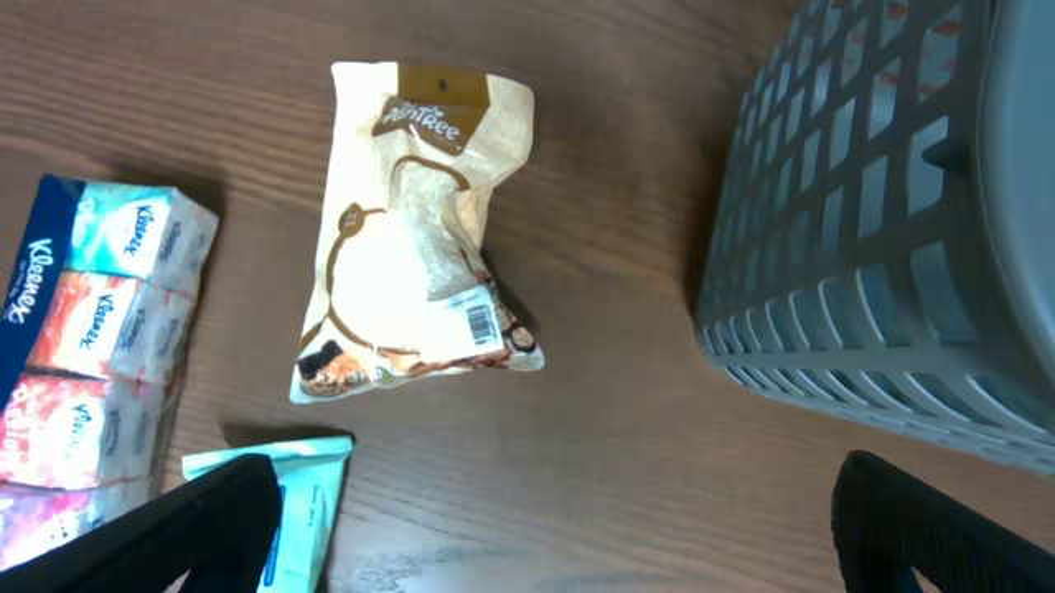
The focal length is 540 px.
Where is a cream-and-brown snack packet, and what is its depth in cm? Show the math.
Pixel: (419, 247)
Endpoints: (408, 66), (417, 375)
Span in pixels = √((417 − 408)² + (375 − 66)²) = 309 px
Physical span ≈ 20.3 cm
Distance = focal length × physical span / span in pixels = 540 × 20.3 / 309 = 35.5 cm
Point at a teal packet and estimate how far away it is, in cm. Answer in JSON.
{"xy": [305, 493], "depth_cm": 30.0}
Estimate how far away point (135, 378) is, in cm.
29.0
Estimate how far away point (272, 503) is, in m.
0.09
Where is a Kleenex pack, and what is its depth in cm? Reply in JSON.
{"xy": [91, 330], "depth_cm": 27.2}
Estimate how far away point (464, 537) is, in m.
0.33
